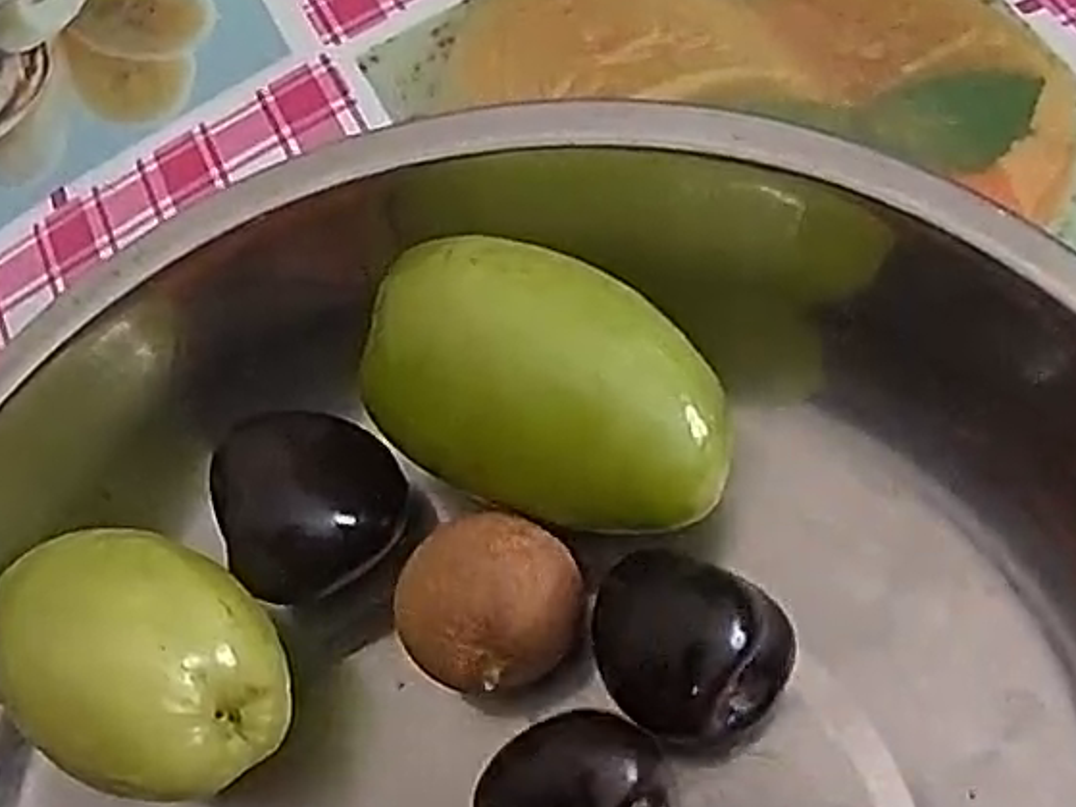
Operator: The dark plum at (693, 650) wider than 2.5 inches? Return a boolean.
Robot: false
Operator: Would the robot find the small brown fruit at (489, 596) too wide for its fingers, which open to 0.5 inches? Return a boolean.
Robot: true
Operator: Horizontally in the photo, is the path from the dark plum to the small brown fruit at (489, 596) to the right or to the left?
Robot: left
